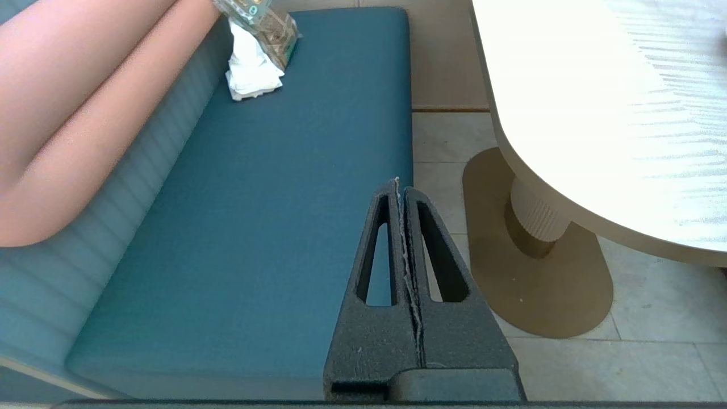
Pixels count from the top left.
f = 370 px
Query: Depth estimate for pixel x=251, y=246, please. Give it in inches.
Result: Somewhere near 24.5 inches.
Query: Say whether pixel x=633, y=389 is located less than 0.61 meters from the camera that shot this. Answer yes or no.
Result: no
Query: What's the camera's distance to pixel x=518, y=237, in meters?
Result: Roughly 1.069 meters.
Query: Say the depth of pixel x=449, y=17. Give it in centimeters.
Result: The camera is 129.4 centimeters from pixel x=449, y=17.
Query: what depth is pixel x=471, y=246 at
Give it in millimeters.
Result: The camera is 1110 millimeters from pixel x=471, y=246.
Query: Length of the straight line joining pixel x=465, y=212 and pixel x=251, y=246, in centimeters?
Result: Just about 78.4 centimeters.
